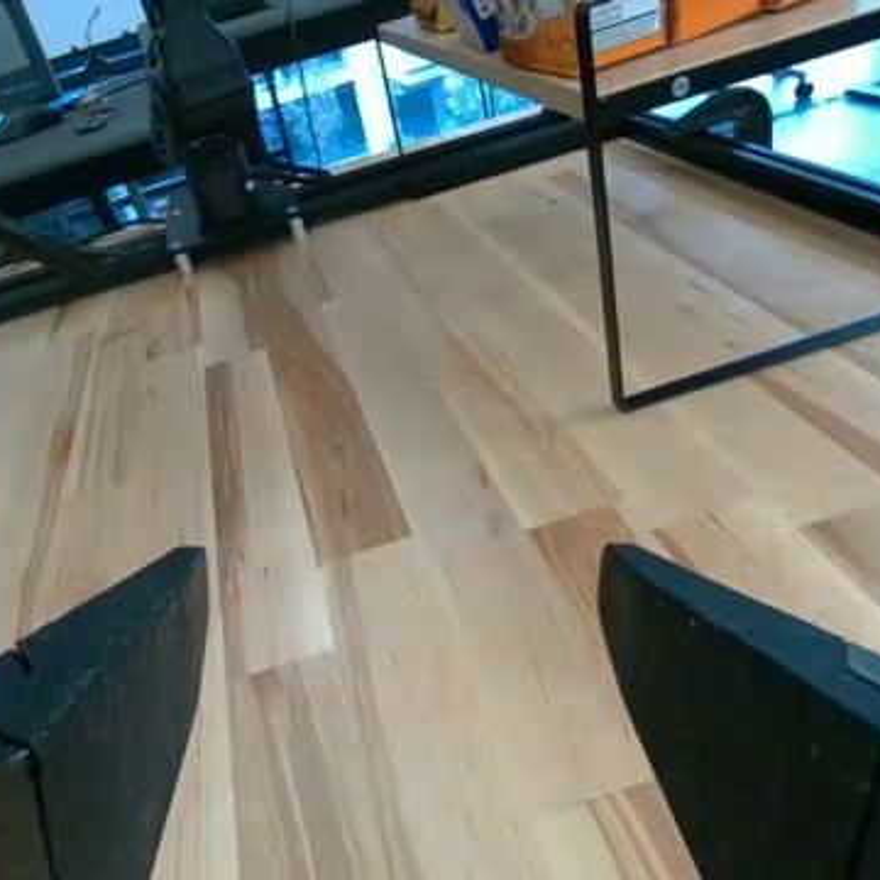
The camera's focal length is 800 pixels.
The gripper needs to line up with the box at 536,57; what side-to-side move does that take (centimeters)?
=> Right 8cm
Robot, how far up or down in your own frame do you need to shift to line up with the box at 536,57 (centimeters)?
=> Up 9cm
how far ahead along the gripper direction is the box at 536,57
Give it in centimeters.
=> Approx. 30cm
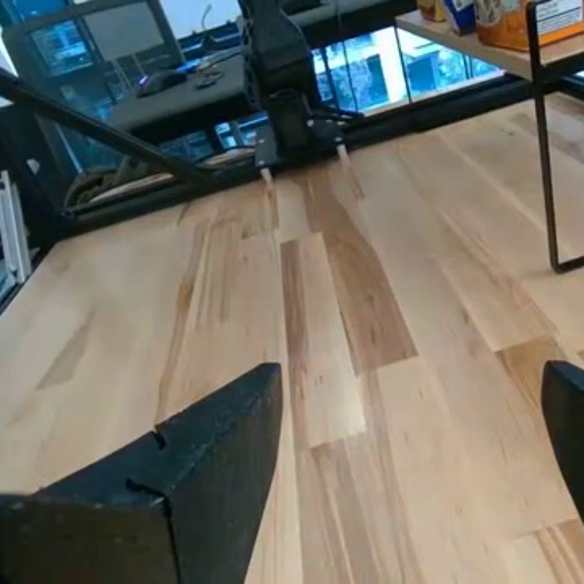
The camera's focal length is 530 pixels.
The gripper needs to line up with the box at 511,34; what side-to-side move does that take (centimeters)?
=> Right 8cm
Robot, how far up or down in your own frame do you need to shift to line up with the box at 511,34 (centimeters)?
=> Up 9cm
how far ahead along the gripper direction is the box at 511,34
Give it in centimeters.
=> Approx. 29cm
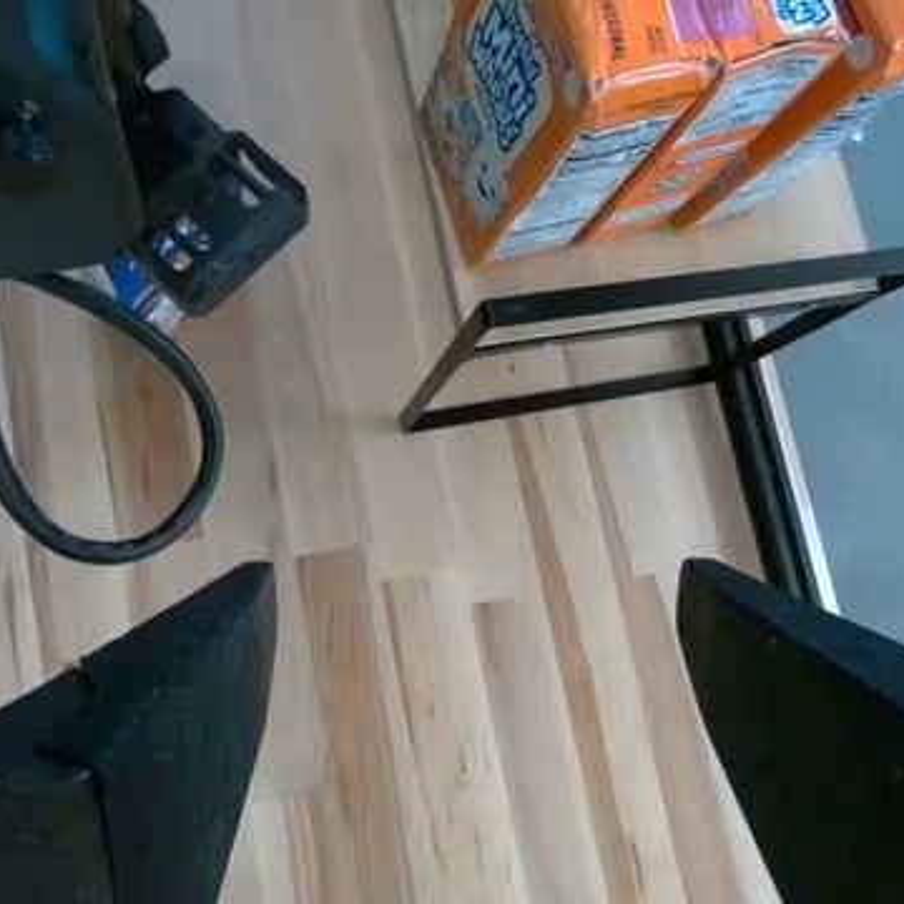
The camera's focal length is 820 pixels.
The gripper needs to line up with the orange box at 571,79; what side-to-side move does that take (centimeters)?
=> Right 3cm
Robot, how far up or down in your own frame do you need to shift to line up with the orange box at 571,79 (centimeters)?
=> Up 7cm
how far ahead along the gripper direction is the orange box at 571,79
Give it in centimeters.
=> Approx. 15cm
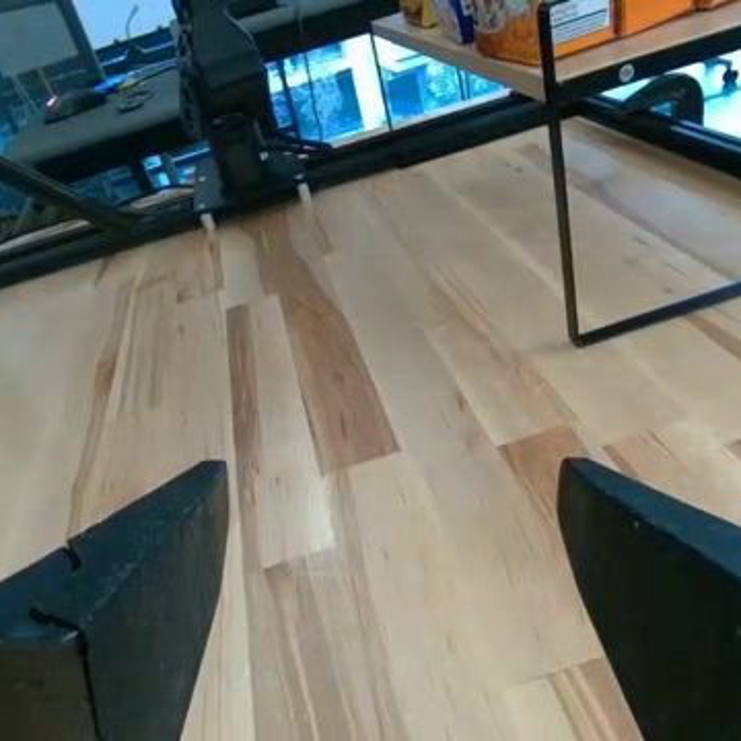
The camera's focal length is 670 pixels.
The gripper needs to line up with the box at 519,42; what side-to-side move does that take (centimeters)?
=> Right 8cm
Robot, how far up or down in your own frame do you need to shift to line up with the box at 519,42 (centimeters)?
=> Up 9cm
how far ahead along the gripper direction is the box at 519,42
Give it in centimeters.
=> Approx. 28cm
